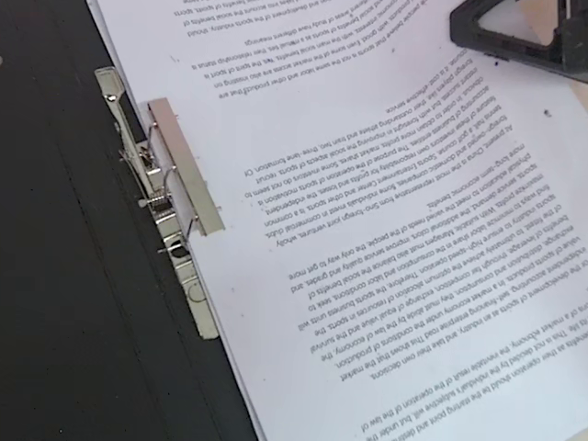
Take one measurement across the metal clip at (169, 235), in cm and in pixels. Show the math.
True span ~ 13.8 cm
Opposite edges: (108, 67), (207, 338)
Span in the image = sqrt((207 - 108)**2 + (338 - 67)**2) = 289 px
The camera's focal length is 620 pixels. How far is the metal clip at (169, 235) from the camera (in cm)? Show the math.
Distance = focal length * true span / span in the image = 620 * 13.8 / 289 = 29.6 cm
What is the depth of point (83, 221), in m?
0.286
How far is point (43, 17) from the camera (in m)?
0.323
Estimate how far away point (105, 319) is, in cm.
27.2
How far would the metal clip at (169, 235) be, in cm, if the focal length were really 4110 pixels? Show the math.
Distance = focal length * true span / span in the image = 4110 * 13.8 / 289 = 196.3 cm
